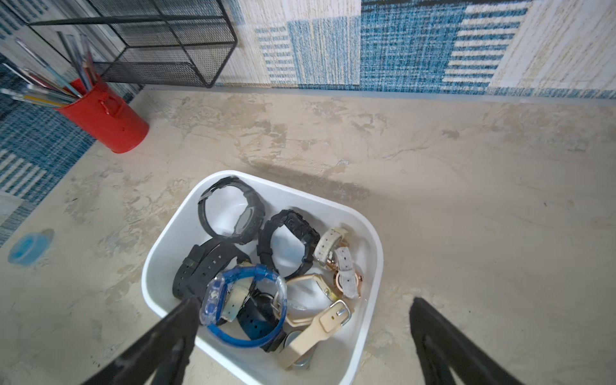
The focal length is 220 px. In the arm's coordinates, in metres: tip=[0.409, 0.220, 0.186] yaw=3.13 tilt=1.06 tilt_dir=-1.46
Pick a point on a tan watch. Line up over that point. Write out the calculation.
Tan watch: pixel (330, 320)
Spot straight below the gripper: (334, 331)
Error right in the image: about -0.002 m
Error up in the image: about 0.008 m
Image right, in the arm's axes = (cos(yaw), sin(yaw)) = (cos(3.13), sin(3.13)) = (-1.000, 0.012)
Image up, in the arm's axes = (-sin(yaw), cos(yaw)) = (-0.012, -1.000)
Move = error right * image right + error up * image up = -0.002 * (-1.000, 0.012) + 0.008 * (-0.012, -1.000) = (0.002, -0.008) m
New position = tip + move = (0.409, 0.220) + (0.002, -0.008) = (0.411, 0.212) m
Length of the move = sqrt(0.002^2 + (-0.008)^2) = 0.008 m
Already lined up (within 0.02 m)? 0.008 < 0.02, so yes
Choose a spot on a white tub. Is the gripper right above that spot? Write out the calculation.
White tub: pixel (251, 364)
Spot straight below the gripper: (334, 331)
Error right in the image: about -0.074 m
Error up in the image: about -0.025 m
Image right, in the arm's axes = (cos(yaw), sin(yaw)) = (cos(3.13), sin(3.13)) = (-1.000, 0.012)
Image up, in the arm's axes = (-sin(yaw), cos(yaw)) = (-0.012, -1.000)
Move = error right * image right + error up * image up = -0.074 * (-1.000, 0.012) + (-0.025) * (-0.012, -1.000) = (0.074, 0.024) m
New position = tip + move = (0.409, 0.220) + (0.074, 0.024) = (0.483, 0.244) m
Length of the move = sqrt(0.074^2 + 0.024^2) = 0.078 m
Lined up (within 0.02 m)? 0.078 >= 0.02, so no
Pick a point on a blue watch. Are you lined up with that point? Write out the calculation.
Blue watch: pixel (210, 310)
Spot straight below the gripper: (334, 331)
Error right in the image: about -0.099 m
Error up in the image: about 0.011 m
Image right, in the arm's axes = (cos(yaw), sin(yaw)) = (cos(3.13), sin(3.13)) = (-1.000, 0.012)
Image up, in the arm's axes = (-sin(yaw), cos(yaw)) = (-0.012, -1.000)
Move = error right * image right + error up * image up = -0.099 * (-1.000, 0.012) + 0.011 * (-0.012, -1.000) = (0.099, -0.012) m
New position = tip + move = (0.409, 0.220) + (0.099, -0.012) = (0.508, 0.208) m
Length of the move = sqrt(0.099^2 + (-0.012)^2) = 0.100 m
Lined up (within 0.02 m)? 0.100 >= 0.02, so no
